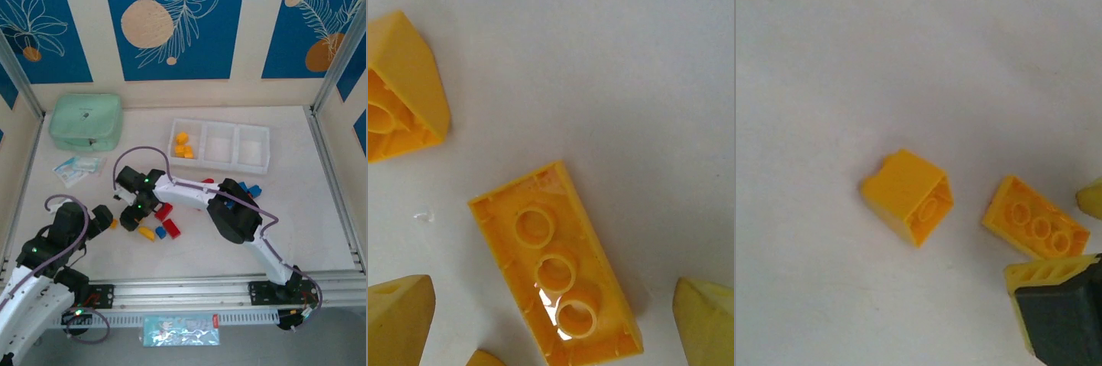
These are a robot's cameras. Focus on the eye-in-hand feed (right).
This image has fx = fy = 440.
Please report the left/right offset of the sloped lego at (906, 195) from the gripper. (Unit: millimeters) 16 millimeters to the left
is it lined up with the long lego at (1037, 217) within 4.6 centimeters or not no
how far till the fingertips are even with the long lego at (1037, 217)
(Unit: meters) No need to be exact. 0.14 meters
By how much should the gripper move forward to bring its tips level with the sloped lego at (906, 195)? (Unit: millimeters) 105 millimeters
